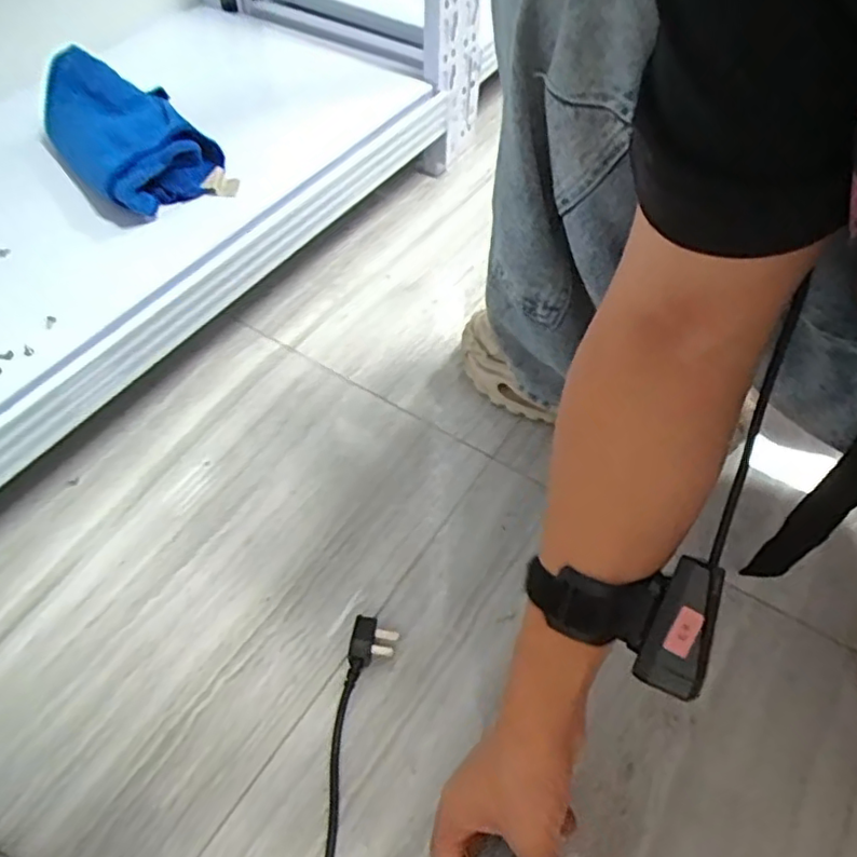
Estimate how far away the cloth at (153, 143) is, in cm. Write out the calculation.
Edge pixels: (72, 45), (221, 196)
Real span ≈ 21.7 cm
Apparent span = sqrt((221 - 72)^2 + (196 - 45)^2) = 212 px
Focal length ≈ 660 px
Depth = focal length * real span / apparent span = 660 * 21.7 / 212 = 67.6 cm
